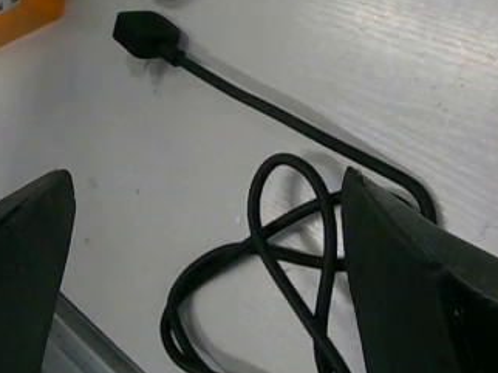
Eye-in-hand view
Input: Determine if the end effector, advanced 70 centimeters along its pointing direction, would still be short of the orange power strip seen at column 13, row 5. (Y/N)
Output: N
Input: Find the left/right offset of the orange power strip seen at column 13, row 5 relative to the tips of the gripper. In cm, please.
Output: left by 16 centimeters
